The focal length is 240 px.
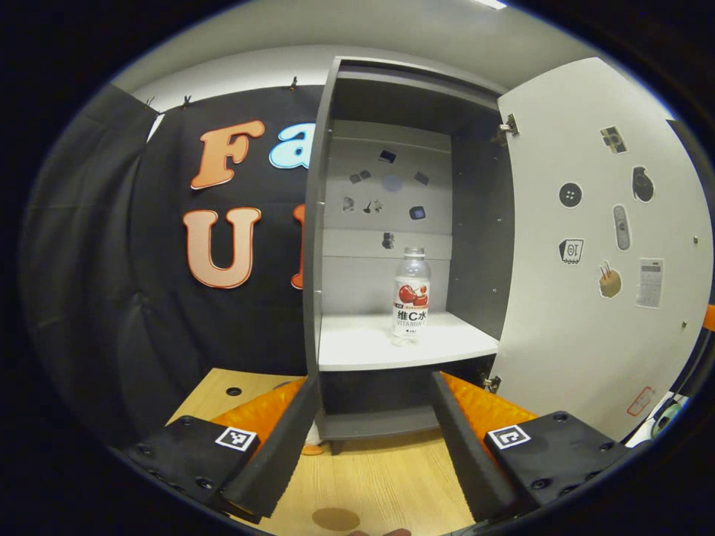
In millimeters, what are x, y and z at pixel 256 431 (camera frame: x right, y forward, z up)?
(-48, 76, -83)

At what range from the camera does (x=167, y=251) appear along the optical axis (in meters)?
0.704

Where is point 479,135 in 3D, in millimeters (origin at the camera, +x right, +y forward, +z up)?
(289, 440, 372)

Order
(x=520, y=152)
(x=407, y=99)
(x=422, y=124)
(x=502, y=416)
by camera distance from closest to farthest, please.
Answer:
(x=502, y=416), (x=520, y=152), (x=407, y=99), (x=422, y=124)

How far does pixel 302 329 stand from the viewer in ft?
2.553

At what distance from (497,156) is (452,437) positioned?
1.767 ft

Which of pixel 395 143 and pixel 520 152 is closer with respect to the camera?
pixel 520 152

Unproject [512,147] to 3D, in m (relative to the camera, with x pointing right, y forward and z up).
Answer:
(0.287, 0.324, 0.264)

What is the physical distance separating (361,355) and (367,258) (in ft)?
1.001

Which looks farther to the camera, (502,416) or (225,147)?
(225,147)

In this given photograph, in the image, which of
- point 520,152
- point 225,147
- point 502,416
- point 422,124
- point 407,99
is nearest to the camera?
point 502,416

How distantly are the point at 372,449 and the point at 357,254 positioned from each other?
22.57 inches

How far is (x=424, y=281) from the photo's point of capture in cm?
39.2

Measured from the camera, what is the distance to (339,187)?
586mm

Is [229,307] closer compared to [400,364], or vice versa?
[400,364]

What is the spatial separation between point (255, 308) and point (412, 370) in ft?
1.824

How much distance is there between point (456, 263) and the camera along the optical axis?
59.3 centimetres

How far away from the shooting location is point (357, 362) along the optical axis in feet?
1.125

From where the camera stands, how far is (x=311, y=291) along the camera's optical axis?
1.006 ft

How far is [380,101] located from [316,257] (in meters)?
0.422

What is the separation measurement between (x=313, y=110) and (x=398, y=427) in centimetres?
116.3

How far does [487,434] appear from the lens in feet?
0.209

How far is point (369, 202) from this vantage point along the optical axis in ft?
1.964
